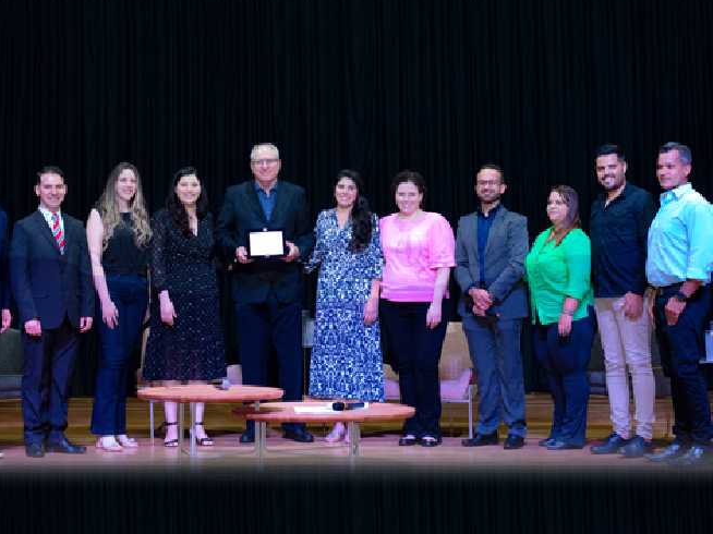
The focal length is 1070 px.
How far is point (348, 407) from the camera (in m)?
5.04
